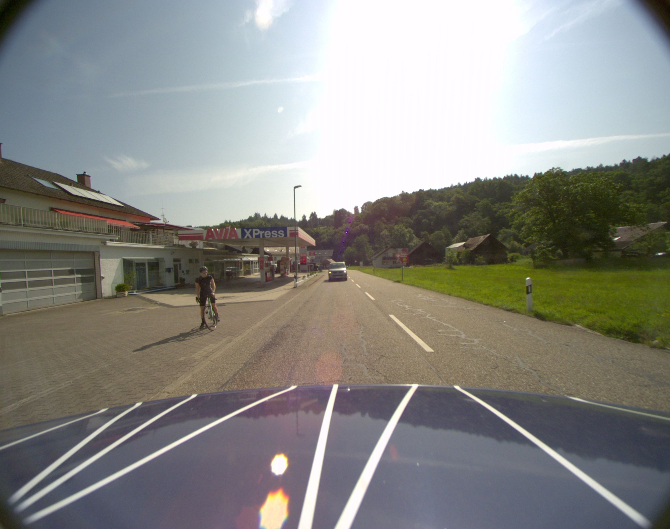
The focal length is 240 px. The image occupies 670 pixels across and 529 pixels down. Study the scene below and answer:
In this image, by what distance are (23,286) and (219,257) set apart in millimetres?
18077

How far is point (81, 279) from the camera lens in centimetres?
1419

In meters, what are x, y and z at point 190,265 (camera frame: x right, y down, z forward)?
(-14.96, -0.14, 24.09)

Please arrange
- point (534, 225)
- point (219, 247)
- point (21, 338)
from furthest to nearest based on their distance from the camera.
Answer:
point (534, 225), point (219, 247), point (21, 338)

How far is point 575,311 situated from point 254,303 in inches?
494

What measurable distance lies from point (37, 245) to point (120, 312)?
5629 mm

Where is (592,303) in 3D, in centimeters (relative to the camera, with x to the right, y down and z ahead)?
(922, 131, 847)

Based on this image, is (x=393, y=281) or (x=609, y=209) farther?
(x=609, y=209)

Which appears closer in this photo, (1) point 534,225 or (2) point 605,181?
(2) point 605,181

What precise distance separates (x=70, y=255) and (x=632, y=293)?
28766mm

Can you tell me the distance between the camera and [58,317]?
10692mm

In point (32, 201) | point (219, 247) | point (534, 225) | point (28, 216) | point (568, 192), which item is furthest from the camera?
point (534, 225)

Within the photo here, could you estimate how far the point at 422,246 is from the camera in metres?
66.7

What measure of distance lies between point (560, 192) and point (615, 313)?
41214mm

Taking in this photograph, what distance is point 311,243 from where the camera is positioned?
99.9ft

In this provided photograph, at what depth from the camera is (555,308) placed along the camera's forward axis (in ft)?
27.9

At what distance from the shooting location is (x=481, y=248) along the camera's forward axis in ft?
179

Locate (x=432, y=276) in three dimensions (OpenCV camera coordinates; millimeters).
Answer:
(10499, 1041, 25598)

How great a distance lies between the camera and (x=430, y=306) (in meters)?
8.80

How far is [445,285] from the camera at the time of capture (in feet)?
57.6

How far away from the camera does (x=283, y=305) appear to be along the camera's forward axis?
10343 mm

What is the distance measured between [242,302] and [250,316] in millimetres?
4160
